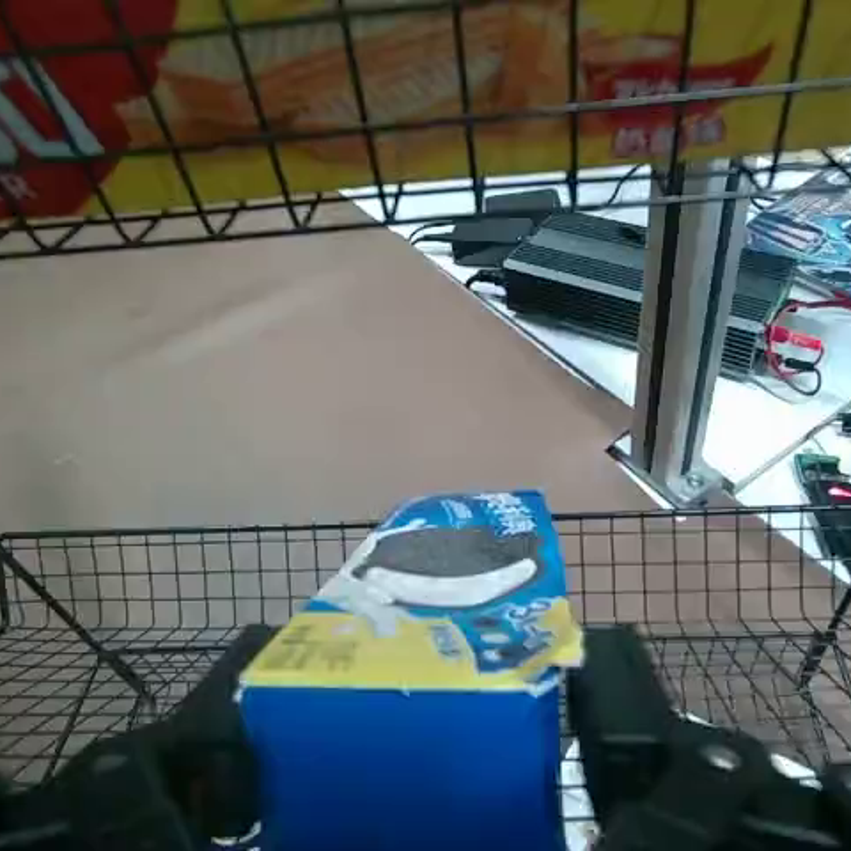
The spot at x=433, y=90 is 14.7 inches above the table.
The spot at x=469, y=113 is 14.6 inches above the table.
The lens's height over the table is 15.8 inches.
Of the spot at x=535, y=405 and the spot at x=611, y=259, the spot at x=611, y=259 is higher.
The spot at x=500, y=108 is 14.5 inches above the table.
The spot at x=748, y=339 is 1.6 inches above the table.
